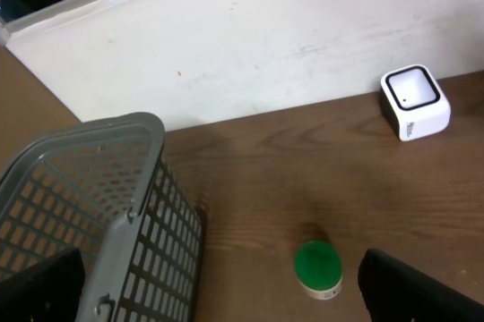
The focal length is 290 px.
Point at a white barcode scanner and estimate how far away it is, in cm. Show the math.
Pixel: (415, 105)
Edges: (402, 68), (424, 135)
Apparent size = sqrt((424 - 402)^2 + (135 - 68)^2) = 71 px
Physical size ≈ 13.7 cm
Distance = focal length * physical size / apparent size = 290 * 13.7 / 71 = 56.0 cm
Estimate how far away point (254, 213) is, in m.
0.585
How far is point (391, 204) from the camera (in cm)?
50.4
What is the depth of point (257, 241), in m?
0.548
